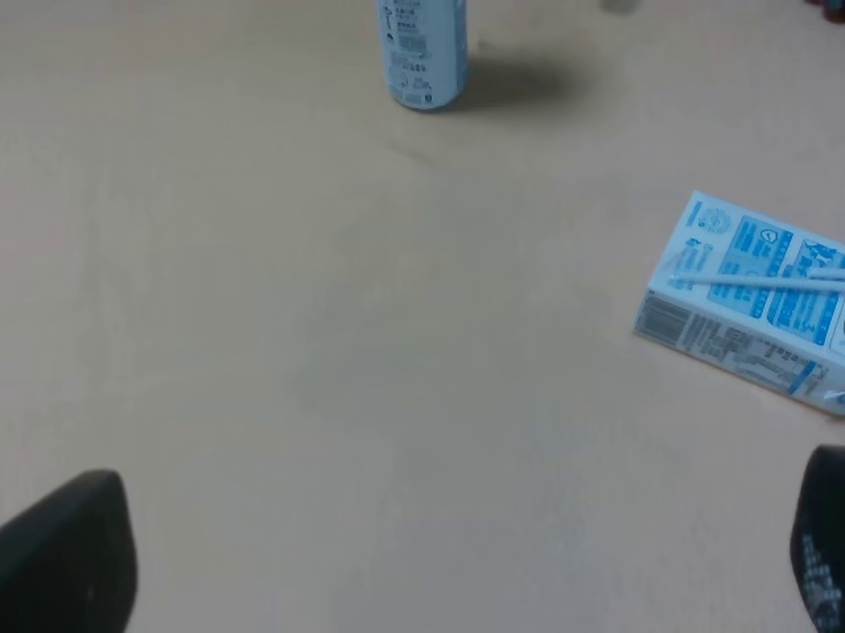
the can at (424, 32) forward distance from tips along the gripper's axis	0.349m
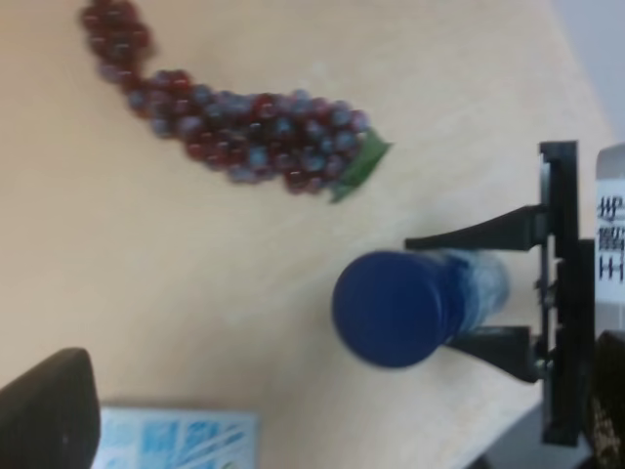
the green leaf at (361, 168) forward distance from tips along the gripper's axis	0.368m
